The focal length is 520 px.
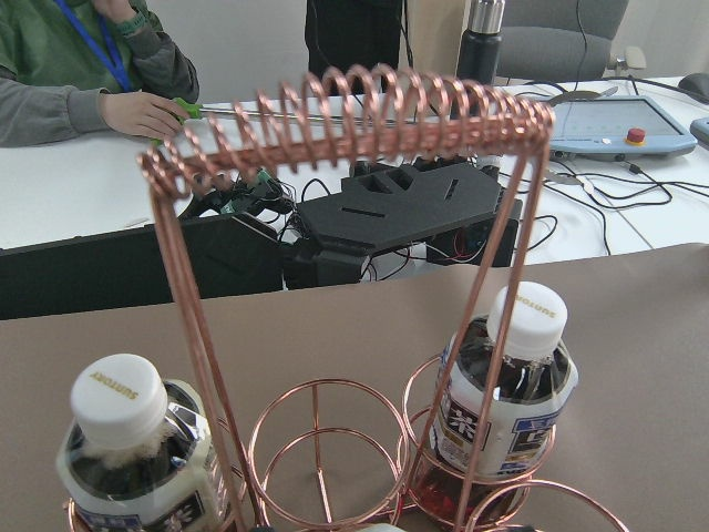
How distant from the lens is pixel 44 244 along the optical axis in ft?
1.643

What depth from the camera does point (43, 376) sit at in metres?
0.443

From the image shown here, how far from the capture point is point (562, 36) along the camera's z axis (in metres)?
1.850

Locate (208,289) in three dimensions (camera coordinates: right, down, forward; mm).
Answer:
(-165, 24, 583)

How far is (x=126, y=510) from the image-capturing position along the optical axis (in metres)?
0.201

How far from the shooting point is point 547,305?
222 millimetres

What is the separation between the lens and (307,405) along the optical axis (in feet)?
1.400

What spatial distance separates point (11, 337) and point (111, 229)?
12.56 inches

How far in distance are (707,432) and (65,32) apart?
1295 millimetres

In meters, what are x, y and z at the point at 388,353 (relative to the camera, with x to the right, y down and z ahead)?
(0.030, 0.076, 0.468)

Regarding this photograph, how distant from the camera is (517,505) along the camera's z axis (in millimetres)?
320

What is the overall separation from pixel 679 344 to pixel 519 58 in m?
1.667

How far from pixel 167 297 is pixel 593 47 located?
1.806 meters

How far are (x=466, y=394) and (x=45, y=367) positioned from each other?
0.383m

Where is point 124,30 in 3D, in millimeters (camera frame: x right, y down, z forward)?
(-519, -537, 1157)

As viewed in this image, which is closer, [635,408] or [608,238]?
[635,408]

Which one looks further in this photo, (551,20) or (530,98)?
(551,20)

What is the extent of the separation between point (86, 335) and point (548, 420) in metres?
0.412

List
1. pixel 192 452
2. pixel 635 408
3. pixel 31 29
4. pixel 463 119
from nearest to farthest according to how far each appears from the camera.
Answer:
pixel 463 119 < pixel 192 452 < pixel 635 408 < pixel 31 29

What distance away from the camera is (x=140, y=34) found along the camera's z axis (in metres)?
1.161

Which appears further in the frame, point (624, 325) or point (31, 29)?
point (31, 29)

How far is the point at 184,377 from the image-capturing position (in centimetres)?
44.5

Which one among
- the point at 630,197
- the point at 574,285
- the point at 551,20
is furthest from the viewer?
the point at 551,20
